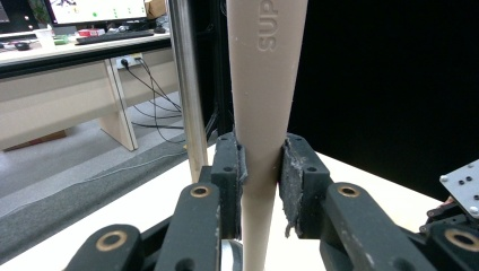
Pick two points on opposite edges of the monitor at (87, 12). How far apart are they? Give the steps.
Real span ≈ 57.2 cm
Endpoints: (49, 12), (146, 12)
Apparent span = 146 - 49 = 97 px
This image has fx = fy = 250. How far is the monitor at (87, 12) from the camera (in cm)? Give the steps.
Distance = focal length * real span / apparent span = 250 * 57.2 / 97 = 147.4 cm
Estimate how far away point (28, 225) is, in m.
1.185
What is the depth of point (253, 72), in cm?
7.5
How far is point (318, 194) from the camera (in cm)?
7.7
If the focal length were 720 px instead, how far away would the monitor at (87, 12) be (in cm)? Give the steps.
Distance = focal length * real span / apparent span = 720 * 57.2 / 97 = 424.6 cm
